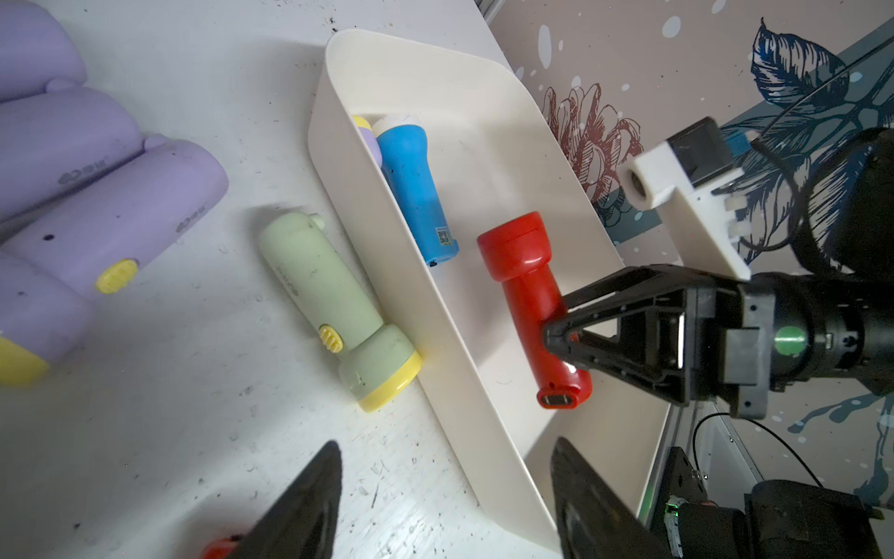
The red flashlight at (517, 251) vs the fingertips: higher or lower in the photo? higher
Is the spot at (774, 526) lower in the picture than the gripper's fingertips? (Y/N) Y
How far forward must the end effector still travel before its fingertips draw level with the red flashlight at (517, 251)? 0.118 m
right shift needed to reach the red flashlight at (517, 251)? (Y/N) Y
